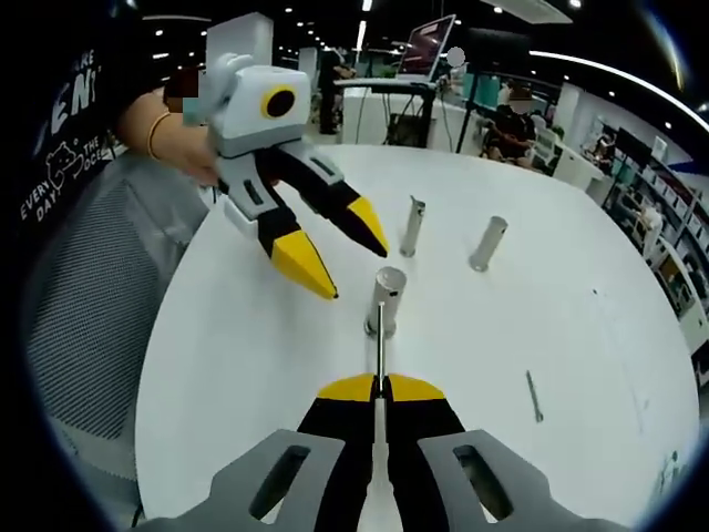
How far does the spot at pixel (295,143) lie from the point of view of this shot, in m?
0.172
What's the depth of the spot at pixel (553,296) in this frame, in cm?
22.9
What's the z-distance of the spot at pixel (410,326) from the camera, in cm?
19.6
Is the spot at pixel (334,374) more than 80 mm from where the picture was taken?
Yes
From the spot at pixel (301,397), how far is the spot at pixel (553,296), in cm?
30.0
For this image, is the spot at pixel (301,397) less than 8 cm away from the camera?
No
